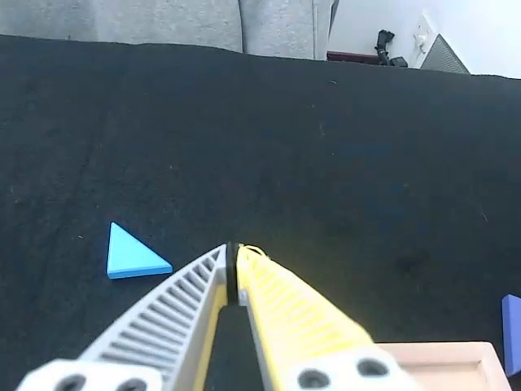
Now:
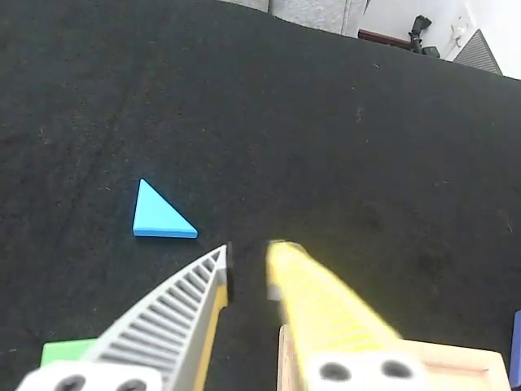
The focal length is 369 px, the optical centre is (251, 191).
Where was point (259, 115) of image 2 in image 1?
[224, 144]
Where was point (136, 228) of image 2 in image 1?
[110, 271]
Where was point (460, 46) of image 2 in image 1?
[424, 52]
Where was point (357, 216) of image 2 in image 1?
[330, 227]
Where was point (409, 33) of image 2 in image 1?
[375, 48]
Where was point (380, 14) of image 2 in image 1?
[344, 34]
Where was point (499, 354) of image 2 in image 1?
[489, 344]
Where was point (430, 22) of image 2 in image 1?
[393, 35]
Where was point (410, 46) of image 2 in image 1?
[378, 59]
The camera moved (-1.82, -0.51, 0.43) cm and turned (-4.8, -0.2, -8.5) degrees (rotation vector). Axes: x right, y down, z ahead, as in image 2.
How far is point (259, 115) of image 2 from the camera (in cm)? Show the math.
In image 1: (224, 144)
Lens distortion: small
Without the rotation = (224, 144) rotated by (4.8, 0.2, 8.5) degrees = (235, 109)
Disparity in x = 235 - 259 = -24 px
Pixels from centre = 235 - 251 = -16 px
Depth = (focal length * move right - pixels from centre * move ahead) / disparity = (369 * (-1.82) - (-16) * 0.43) / (-24) = (-671.58 - (-6.88)) / (-24) = -664.7 / (-24) = 27.7 cm
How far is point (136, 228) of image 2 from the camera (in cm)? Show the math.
In image 1: (110, 271)
Lens distortion: small
Without the rotation = (110, 271) rotated by (4.8, 0.2, 8.5) degrees = (105, 218)
Disparity in x = 105 - 136 = -31 px
Pixels from centre = 105 - 251 = -146 px
Depth = (focal length * move right - pixels from centre * move ahead) / disparity = (369 * (-1.82) - (-146) * 0.43) / (-31) = (-671.58 - (-62.78)) / (-31) = -608.8 / (-31) = 19.6 cm
